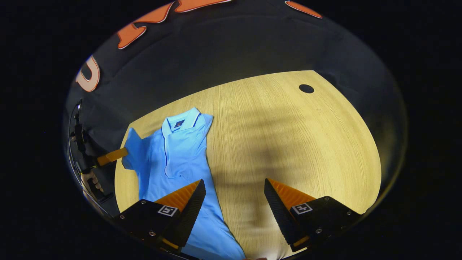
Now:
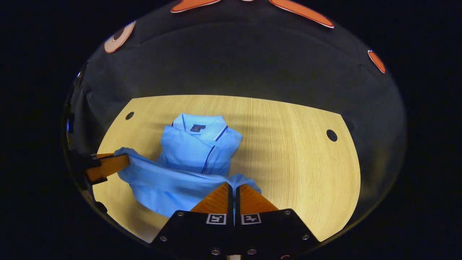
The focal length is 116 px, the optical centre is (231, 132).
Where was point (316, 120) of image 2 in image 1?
[285, 81]
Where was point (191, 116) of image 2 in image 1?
[174, 116]
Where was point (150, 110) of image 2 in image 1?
[145, 125]
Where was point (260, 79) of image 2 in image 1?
[213, 67]
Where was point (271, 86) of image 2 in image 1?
[227, 68]
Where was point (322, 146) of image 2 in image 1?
[297, 100]
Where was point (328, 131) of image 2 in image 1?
[301, 86]
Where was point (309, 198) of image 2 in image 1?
[299, 155]
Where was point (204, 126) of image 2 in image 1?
[184, 120]
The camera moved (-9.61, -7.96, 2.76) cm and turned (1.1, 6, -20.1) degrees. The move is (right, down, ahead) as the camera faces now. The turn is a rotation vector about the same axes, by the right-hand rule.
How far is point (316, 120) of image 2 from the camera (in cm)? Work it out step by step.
Same point in image 1: (285, 81)
Lens distortion: too large to triangulate
Estimated depth ≈ 34.3 cm
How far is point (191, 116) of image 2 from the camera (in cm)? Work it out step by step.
Same point in image 1: (174, 116)
Lens distortion: too large to triangulate
Estimated depth ≈ 35.1 cm
